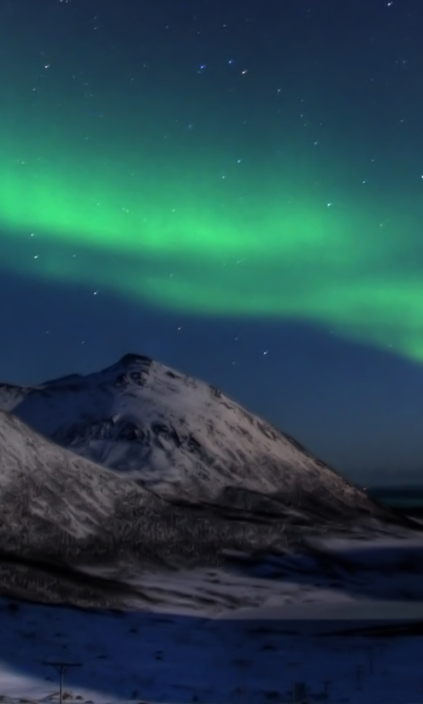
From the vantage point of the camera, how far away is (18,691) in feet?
245

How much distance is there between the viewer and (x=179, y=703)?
243 ft

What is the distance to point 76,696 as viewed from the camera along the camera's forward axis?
2896 inches

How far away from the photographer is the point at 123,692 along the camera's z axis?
8163 cm

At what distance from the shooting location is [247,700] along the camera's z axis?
7761 centimetres

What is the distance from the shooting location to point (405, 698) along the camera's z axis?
77.6 metres
